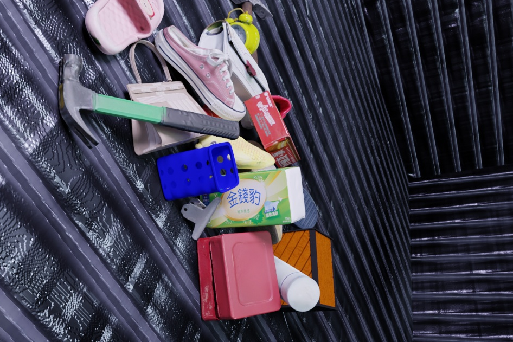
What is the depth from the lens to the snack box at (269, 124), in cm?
111.4
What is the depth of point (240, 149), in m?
0.957
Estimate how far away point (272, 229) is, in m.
1.085
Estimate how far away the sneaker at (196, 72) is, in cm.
96.1
